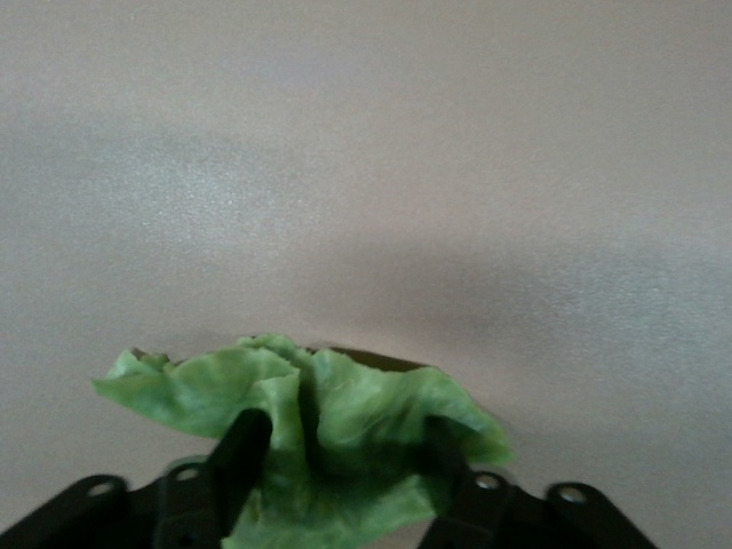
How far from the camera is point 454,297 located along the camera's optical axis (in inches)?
5.84

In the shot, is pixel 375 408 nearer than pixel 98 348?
Yes

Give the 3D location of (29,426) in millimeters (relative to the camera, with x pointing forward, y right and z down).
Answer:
(160, -124, 53)

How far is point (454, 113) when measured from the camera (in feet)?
0.471

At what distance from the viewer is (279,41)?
145 mm

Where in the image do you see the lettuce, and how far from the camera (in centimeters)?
(333, 439), 13.1 centimeters

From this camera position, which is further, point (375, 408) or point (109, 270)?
point (109, 270)

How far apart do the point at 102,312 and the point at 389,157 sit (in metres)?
0.114

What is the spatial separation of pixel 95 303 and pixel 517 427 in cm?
15.3

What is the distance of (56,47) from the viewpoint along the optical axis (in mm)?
149

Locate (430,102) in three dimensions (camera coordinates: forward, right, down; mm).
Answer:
(144, 20, -58)

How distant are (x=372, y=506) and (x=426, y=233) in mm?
87

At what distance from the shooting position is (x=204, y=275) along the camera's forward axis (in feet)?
0.500

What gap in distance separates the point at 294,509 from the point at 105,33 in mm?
165

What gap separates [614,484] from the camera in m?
0.150

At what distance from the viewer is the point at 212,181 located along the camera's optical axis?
149 mm

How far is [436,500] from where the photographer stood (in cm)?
12.8
